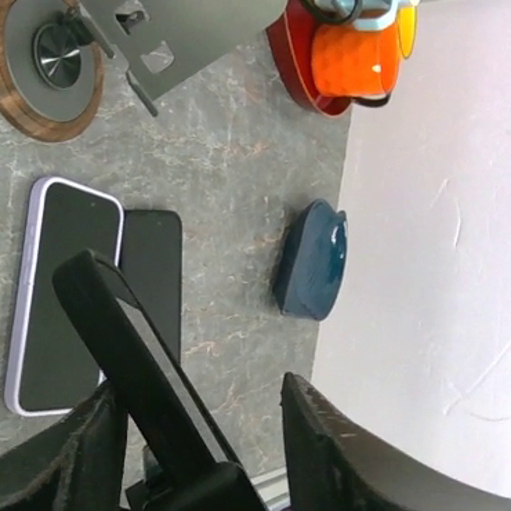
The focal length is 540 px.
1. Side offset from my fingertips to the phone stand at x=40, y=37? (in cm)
Should be 9.6 cm to the left.
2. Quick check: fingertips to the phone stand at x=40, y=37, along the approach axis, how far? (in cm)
Roughly 24.1 cm ahead of the tips.
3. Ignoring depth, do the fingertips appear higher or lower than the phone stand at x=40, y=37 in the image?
The fingertips are lower in the image.
